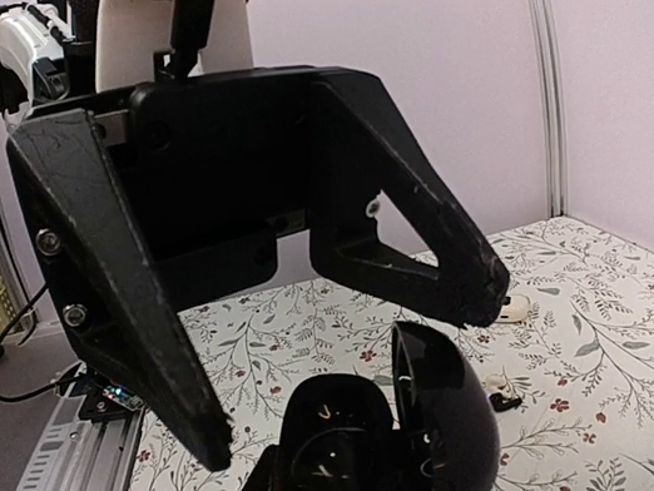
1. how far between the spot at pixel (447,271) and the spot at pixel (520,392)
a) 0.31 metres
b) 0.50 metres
a)
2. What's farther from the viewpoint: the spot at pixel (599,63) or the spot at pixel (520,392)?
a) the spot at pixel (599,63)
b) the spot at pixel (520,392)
a)
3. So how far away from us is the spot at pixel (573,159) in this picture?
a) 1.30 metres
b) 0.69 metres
b)
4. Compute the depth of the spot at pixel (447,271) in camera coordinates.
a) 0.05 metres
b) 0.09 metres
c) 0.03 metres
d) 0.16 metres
b)
